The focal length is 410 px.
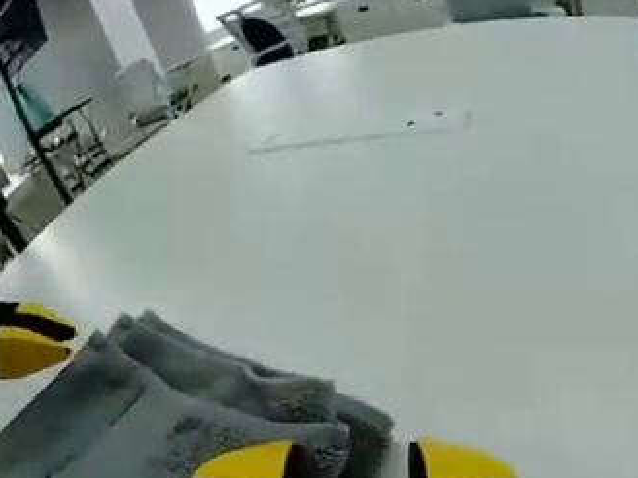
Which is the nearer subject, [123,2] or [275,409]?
[275,409]

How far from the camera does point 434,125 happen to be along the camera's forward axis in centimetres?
41.0

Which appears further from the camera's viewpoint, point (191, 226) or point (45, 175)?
point (45, 175)

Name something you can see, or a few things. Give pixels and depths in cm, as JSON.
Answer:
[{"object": "towel", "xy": [158, 420], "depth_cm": 17.7}]

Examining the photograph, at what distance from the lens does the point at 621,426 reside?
12.5cm

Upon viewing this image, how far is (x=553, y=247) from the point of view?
0.22 meters

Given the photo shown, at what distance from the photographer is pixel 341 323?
0.24 m

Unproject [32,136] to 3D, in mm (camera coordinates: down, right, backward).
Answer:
(-500, -1371, -1567)

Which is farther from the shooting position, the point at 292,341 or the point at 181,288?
the point at 181,288

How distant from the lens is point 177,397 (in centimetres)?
18.5

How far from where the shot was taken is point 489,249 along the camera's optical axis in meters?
0.24

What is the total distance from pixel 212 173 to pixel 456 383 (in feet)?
1.39

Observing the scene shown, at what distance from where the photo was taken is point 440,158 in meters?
0.35

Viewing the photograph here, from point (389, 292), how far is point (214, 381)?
0.379ft

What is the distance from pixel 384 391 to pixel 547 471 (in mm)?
88

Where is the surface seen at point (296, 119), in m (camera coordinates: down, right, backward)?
(-0.173, -0.033, -0.576)

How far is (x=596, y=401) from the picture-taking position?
5.52 inches

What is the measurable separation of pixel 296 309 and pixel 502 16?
225.7 centimetres
